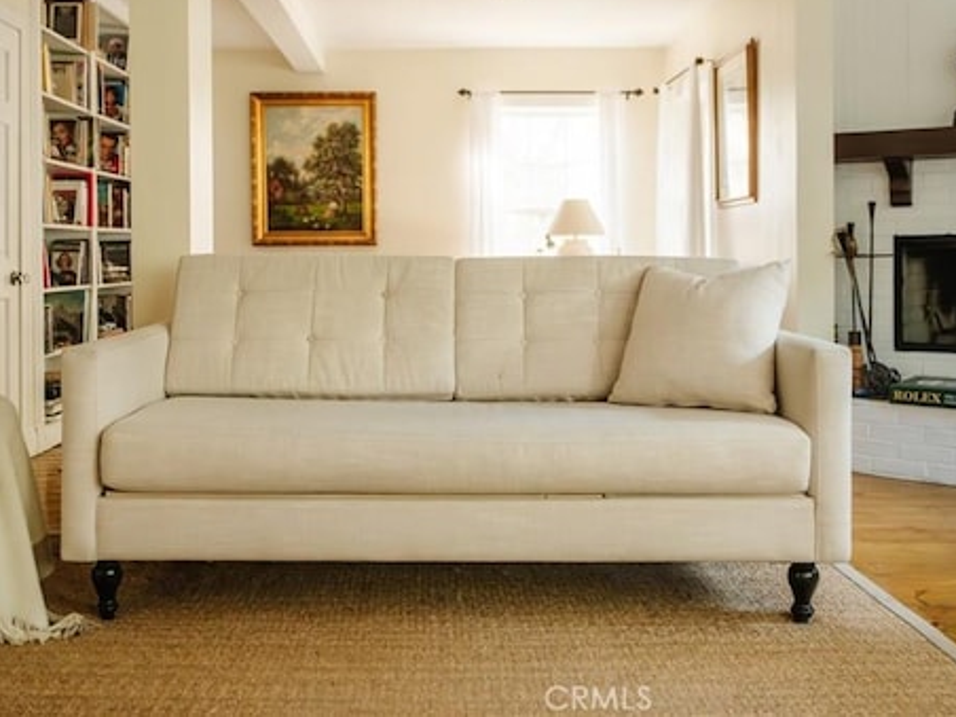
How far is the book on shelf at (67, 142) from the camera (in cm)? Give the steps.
Edges: (69, 118), (69, 163)
Real size ≈ 24.2 cm
Apparent size = 163 - 118 = 45 px
Focal length ≈ 850 px
Depth = focal length · real size / apparent size = 850 · 24.2 / 45 = 457.1 cm
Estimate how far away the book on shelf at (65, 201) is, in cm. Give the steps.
Edges: (67, 178), (67, 225)
Real size ≈ 25.0 cm
Apparent size = 225 - 178 = 47 px
Depth = focal length · real size / apparent size = 850 · 25.0 / 47 = 452.1 cm
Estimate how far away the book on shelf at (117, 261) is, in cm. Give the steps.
Edges: (115, 239), (115, 283)
Real size ≈ 26.4 cm
Apparent size = 283 - 239 = 44 px
Depth = focal length · real size / apparent size = 850 · 26.4 / 44 = 510.0 cm
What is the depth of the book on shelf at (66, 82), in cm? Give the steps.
Edges: (71, 54), (71, 103)
Real size ≈ 25.7 cm
Apparent size = 103 - 54 = 49 px
Depth = focal length · real size / apparent size = 850 · 25.7 / 49 = 445.8 cm
